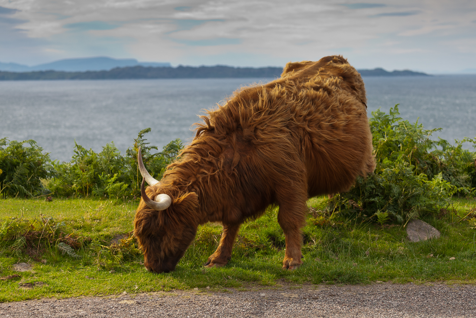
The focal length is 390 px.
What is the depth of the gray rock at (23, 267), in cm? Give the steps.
Edge pixels: (13, 268), (30, 265)
Actual span ~ 22.5 cm
Apparent span = sqrt((30 - 13)**2 + (268 - 265)**2) = 17 px
Depth = focal length * actual span / apparent span = 390 * 22.5 / 17 = 516.2 cm
